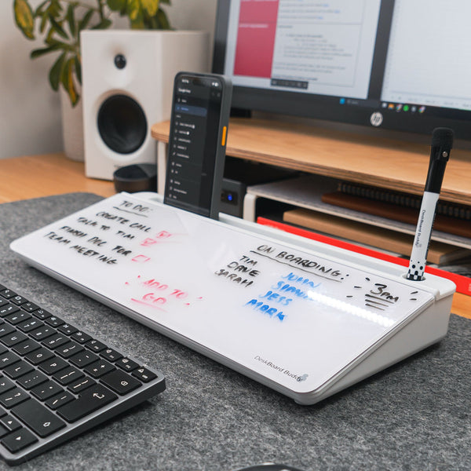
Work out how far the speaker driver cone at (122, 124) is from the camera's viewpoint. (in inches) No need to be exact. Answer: 52 in.
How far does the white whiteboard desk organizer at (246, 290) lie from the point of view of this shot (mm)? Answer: 664 mm.
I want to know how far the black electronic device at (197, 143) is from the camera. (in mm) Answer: 810 mm.
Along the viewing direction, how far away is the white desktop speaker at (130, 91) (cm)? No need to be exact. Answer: 125 cm.
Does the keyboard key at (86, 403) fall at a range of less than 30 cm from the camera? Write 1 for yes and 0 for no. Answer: 0
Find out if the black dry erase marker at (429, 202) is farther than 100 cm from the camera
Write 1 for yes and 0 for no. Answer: 0
